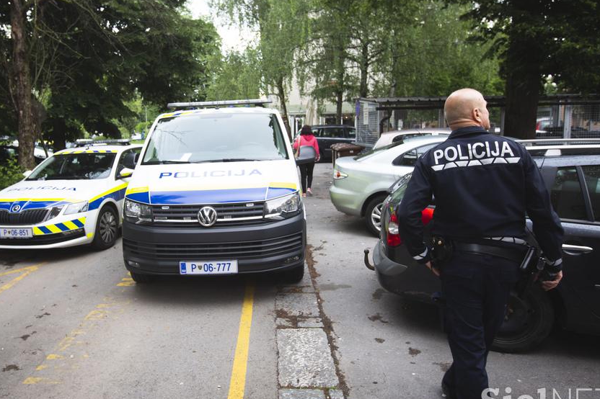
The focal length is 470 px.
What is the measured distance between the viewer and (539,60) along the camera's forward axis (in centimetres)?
1041

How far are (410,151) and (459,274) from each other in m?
5.39

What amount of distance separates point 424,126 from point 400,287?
15894 millimetres

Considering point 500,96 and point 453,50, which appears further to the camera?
point 453,50

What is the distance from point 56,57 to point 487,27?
11062 millimetres

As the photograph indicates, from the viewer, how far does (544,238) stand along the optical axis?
265 cm

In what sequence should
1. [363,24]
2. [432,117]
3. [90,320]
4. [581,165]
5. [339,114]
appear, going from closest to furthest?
[581,165]
[90,320]
[432,117]
[363,24]
[339,114]

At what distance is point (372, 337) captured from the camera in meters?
4.14

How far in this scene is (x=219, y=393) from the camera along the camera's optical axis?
3231 mm

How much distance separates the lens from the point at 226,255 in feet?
15.1

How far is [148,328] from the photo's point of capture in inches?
169

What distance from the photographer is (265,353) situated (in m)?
3.82

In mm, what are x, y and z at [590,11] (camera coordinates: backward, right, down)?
(-9866, 5863, -3807)

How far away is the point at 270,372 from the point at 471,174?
80.8 inches

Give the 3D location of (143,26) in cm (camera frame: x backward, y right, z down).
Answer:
(-1361, -462, -511)

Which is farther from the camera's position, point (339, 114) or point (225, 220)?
point (339, 114)

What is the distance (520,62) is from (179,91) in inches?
425

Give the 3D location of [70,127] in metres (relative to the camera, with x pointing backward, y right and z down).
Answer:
(-14.79, -7.39, -2.31)

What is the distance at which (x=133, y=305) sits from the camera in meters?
4.89

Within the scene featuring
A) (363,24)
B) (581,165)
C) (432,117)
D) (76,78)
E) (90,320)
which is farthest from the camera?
(363,24)

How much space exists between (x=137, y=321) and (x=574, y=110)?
54.0ft

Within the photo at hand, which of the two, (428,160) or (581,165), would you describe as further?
(581,165)

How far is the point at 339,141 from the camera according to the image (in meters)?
22.0
